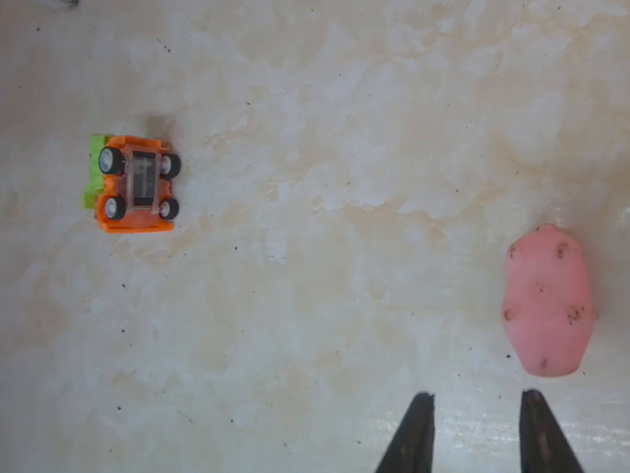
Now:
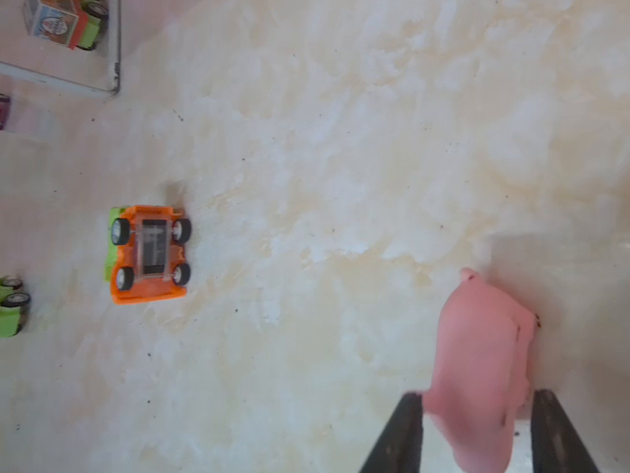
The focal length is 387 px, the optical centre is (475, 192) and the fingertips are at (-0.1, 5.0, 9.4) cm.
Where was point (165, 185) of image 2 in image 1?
[145, 116]
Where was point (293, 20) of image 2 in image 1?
out of view
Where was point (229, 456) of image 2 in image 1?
[223, 380]
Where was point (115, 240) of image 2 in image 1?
[105, 168]
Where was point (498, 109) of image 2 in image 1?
[516, 98]
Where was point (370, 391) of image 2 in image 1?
[379, 323]
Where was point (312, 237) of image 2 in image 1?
[325, 187]
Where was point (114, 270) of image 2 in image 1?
[101, 198]
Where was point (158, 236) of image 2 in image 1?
[147, 169]
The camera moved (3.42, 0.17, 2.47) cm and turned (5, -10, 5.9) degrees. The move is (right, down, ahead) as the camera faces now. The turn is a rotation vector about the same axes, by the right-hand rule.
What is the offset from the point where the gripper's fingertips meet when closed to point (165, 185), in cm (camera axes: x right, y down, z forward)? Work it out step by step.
In image 1: (145, 116)
Lens distortion: small
Corrected for the turn = (145, 116) rotated by (-5, 10, -5.9) degrees = (246, 184)
Shift in x = 246 - 165 = 81 px
Pixels from centre = 246 - 475 = -229 px
Depth = (focal length × move right - pixels from centre × move ahead) / shift = (387 × 3.42 - (-229) × 2.47) / 81 = (1323.54 - (-565.63)) / 81 = 1889.17 / 81 = 23.3 cm
Right of the camera = (x - centre x) × depth / focal length = (165 - 475) × 23.3 / 387 = -18.7 cm
Down from the camera = (y - centre y) × depth / focal length = (185 - 192) × 23.3 / 387 = -0.4 cm
From the fingertips = (right, down, depth) - fingertips = (-18.7, -0.4, 23.3) - (-0.1, 5.0, 9.4) = (-18.6, -5.4, 13.9) cm
Between the fingers? no
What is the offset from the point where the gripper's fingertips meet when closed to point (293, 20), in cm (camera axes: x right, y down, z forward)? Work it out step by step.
In image 1: out of view, so can't triangulate
Depth ≈ 19.0 cm
Right of the camera ≈ -9.0 cm
Down from the camera ≈ -7.9 cm
From the fingertips = (right, down, depth) - fingertips = (-9.0, -7.9, 19.0) - (-0.1, 5.0, 9.4) = (-8.9, -12.9, 9.6) cm
Between the fingers? no
